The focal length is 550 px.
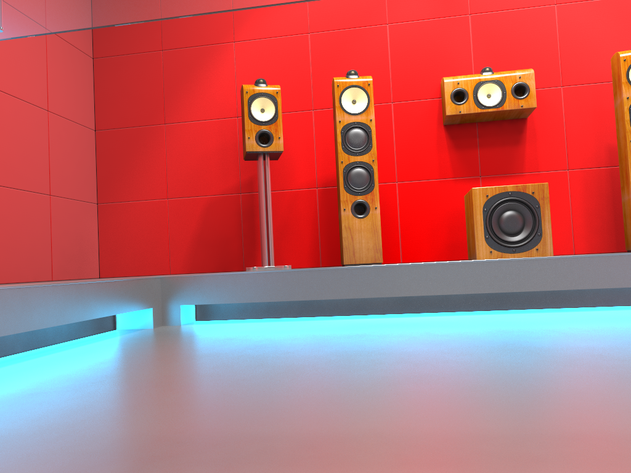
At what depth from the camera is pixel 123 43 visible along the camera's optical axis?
3.70m

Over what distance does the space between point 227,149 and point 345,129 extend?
1002 millimetres

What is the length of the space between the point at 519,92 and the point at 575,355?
227 cm

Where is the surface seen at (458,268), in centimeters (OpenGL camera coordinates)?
(66, -15, -252)

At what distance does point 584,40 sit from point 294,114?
5.87ft

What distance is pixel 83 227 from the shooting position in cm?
351

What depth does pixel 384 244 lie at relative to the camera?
3368mm

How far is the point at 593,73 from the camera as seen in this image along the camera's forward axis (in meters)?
3.22

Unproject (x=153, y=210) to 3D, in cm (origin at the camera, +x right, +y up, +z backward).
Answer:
(-107, 17, -362)

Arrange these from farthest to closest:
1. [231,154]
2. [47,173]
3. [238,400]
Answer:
[231,154]
[47,173]
[238,400]

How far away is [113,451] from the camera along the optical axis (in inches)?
32.7

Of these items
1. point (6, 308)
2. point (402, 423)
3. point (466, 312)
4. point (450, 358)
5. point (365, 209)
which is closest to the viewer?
point (402, 423)

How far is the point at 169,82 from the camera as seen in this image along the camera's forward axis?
3637 millimetres

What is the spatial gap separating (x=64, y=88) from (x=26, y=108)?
0.42 meters

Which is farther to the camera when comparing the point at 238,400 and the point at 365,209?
the point at 365,209

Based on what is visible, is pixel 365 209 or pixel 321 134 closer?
pixel 365 209

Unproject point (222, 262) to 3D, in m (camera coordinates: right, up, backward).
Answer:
(-0.60, -0.17, -3.53)

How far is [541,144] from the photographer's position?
10.7ft

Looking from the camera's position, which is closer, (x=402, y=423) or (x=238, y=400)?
(x=402, y=423)

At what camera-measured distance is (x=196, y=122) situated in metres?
3.60

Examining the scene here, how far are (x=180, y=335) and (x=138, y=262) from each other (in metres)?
1.48

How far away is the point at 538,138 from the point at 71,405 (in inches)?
116

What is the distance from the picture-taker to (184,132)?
361cm
